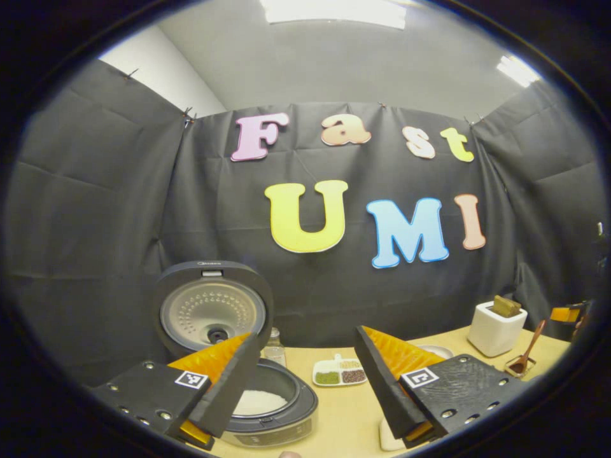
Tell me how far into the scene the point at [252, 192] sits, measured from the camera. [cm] It's 91.5 centimetres away.
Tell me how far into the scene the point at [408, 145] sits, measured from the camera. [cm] It's 90.7 centimetres away.
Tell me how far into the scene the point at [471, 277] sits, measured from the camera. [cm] It's 76.5 centimetres away.
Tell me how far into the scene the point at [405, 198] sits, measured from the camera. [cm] It's 85.8 centimetres away.
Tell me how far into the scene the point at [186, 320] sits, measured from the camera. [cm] It's 31.7 centimetres away.
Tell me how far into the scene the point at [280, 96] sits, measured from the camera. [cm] It's 214.8 centimetres away.
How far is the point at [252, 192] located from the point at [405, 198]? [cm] It comes to 71.6 centimetres.
